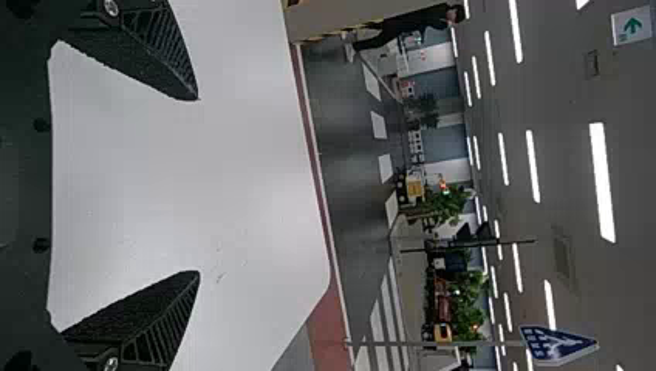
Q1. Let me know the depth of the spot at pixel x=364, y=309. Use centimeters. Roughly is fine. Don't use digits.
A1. four hundred one centimetres

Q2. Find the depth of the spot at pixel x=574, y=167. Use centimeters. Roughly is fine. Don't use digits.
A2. four hundred seventeen centimetres

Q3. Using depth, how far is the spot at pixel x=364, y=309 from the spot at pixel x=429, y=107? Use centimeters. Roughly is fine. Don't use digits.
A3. six hundred eighty-five centimetres

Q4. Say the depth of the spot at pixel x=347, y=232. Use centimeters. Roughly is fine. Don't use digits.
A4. three hundred eighty-one centimetres

